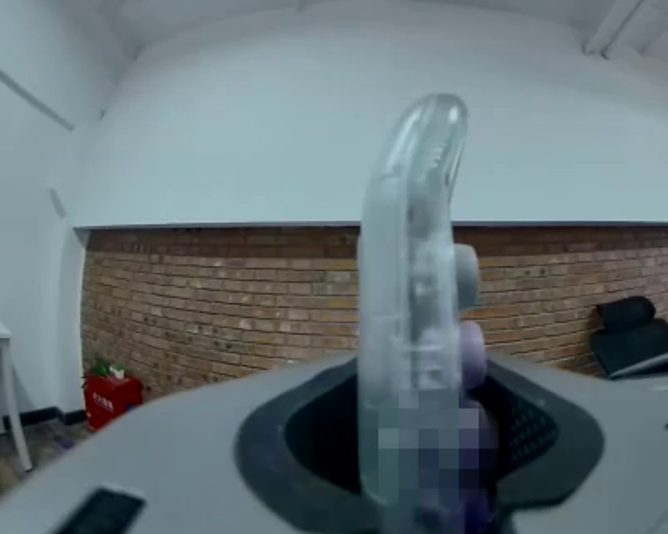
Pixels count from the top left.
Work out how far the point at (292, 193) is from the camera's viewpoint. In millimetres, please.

1110 mm.

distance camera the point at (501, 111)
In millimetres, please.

908 mm.

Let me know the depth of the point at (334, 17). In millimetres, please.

1208 mm.

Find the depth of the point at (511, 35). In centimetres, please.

91.4 cm.

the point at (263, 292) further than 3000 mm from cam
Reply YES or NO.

NO.

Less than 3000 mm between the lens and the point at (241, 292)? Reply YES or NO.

YES.

